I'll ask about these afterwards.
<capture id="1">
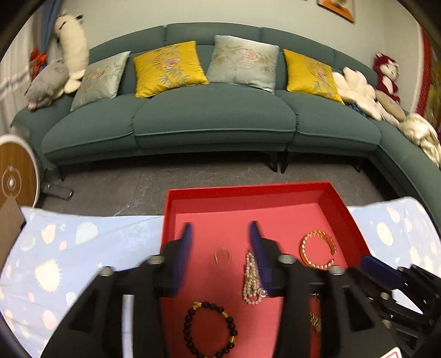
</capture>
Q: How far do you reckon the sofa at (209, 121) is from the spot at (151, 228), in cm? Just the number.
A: 50.8
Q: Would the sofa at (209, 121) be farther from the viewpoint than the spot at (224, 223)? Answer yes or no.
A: Yes.
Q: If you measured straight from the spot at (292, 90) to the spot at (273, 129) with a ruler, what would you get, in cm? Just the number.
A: 47.4
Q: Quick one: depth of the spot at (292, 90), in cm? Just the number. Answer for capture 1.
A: 87.5
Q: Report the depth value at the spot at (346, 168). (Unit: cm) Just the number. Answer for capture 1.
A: 98.7
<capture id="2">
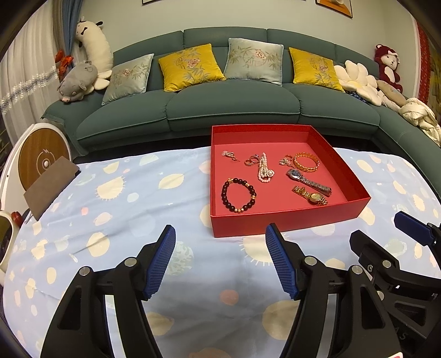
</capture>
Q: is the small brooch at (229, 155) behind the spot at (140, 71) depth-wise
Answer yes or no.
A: No.
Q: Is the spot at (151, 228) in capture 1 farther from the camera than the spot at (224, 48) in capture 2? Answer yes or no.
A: No.
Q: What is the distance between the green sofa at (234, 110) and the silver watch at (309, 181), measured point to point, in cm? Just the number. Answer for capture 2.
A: 61.3
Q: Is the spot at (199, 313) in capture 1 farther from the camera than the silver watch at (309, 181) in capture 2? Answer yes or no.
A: No.
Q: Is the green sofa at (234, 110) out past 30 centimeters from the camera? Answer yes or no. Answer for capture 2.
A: Yes.
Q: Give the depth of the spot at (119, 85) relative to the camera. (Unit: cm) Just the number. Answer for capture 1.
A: 80.2
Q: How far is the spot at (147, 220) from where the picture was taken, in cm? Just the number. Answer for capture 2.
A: 23.8
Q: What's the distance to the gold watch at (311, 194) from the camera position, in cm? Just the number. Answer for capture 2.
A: 24.8
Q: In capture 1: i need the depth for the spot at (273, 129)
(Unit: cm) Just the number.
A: 65.5
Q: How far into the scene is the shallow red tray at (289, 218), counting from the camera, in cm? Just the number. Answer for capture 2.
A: 19.3
